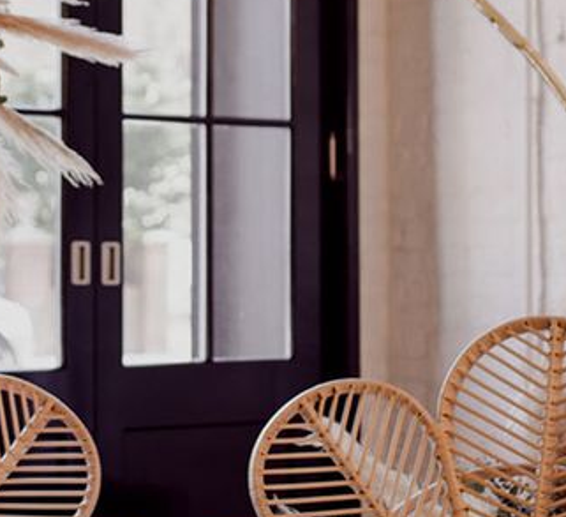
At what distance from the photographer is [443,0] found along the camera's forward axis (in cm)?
412

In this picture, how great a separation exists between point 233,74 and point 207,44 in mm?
105

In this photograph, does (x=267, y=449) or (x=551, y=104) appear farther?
(x=551, y=104)

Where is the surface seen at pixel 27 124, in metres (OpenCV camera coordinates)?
(-0.36, -0.19, 2.26)

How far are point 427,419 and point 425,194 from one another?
1517 mm

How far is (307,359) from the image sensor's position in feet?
13.3

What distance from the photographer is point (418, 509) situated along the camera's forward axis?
2697 millimetres

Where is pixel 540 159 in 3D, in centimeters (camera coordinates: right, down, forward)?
(60, -23, 385)

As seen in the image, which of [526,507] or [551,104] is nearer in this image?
[526,507]

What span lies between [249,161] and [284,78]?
235 millimetres

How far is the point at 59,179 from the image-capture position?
3.65 meters

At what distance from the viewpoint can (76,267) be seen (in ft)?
11.9

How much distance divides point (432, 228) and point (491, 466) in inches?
57.8

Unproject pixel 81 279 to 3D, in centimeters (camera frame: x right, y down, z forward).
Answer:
(-46, 5, 365)

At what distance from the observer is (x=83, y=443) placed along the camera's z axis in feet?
8.75

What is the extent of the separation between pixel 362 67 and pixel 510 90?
45 centimetres

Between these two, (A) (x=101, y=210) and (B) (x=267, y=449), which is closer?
(B) (x=267, y=449)

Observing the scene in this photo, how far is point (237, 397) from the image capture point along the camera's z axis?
155 inches

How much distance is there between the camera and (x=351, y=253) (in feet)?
13.5

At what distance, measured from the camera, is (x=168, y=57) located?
392cm

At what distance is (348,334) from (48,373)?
0.88 m
